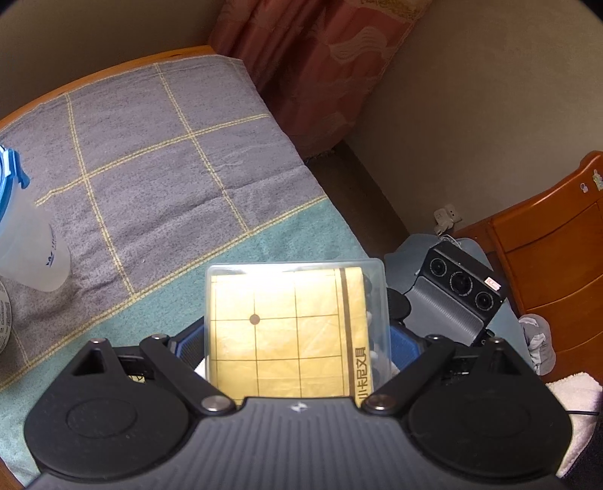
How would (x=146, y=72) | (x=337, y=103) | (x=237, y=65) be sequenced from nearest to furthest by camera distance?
(x=146, y=72) → (x=237, y=65) → (x=337, y=103)

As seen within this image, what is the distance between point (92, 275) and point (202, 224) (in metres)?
0.140

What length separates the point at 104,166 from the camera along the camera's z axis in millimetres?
267

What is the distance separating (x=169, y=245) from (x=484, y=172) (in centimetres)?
104.0

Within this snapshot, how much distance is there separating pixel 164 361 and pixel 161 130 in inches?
13.22

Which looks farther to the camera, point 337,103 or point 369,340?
point 337,103

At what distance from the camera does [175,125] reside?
0.326 meters

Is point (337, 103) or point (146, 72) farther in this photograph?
point (337, 103)

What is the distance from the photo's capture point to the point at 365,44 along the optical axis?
0.658 m

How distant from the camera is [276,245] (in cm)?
34.3

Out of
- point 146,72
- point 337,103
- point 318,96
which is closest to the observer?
point 146,72

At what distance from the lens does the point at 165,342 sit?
0.097 metres

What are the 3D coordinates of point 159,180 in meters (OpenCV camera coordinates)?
(-0.164, -0.085, 0.297)

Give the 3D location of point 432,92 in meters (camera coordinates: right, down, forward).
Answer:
(0.489, -0.584, 0.816)

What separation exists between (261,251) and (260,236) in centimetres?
1.9

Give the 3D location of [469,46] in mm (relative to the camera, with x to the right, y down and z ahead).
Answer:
(573, -690, 612)

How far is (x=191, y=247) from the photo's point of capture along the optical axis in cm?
29.6

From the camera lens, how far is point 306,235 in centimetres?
36.9

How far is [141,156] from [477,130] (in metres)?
1.012

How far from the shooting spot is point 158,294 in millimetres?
265

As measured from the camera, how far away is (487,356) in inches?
3.01

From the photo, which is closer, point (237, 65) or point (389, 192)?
point (237, 65)

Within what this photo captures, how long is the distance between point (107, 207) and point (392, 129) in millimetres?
1070
